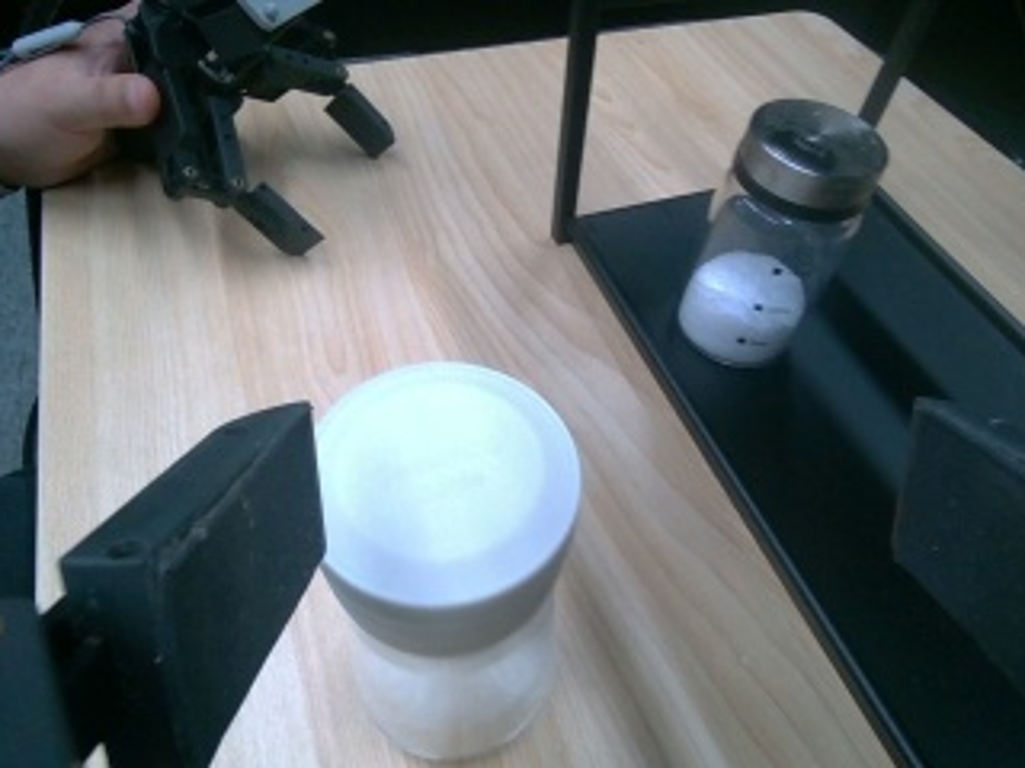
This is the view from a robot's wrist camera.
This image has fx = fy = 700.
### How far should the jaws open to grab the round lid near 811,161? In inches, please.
2.0 inches.

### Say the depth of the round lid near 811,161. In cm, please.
25.3 centimetres.

